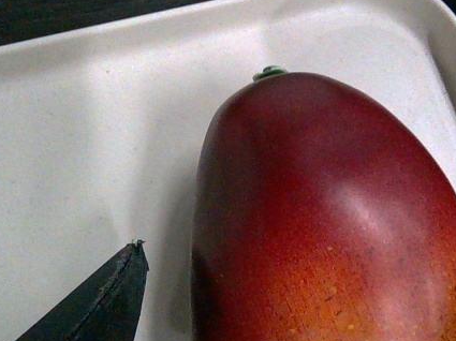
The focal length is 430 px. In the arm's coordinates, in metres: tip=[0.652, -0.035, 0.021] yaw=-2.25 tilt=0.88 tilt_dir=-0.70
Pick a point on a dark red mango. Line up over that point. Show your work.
Dark red mango: pixel (335, 275)
Where the gripper would land: (316, 245)
Error right in the picture ≈ 0.001 m
Error up in the picture ≈ -0.008 m
Picture right, in the arm's axes = (cos(yaw), sin(yaw)) = (cos(-2.25), sin(-2.25)) = (-0.628, -0.778)
Picture up, in the arm's axes = (-sin(yaw), cos(yaw)) = (0.778, -0.628)
Move = error right × picture right + error up × picture up = 0.001 × (-0.628, -0.778) + (-0.008) × (0.778, -0.628) = (-0.007, 0.004) m
Target = tip + move = (0.652, -0.035) + (-0.007, 0.004) = (0.645, -0.031) m
Distance to move = √((-0.007)² + 0.004²) = 0.008 m
Already lined up (within 0.02 m)? 0.008 < 0.02, so yes
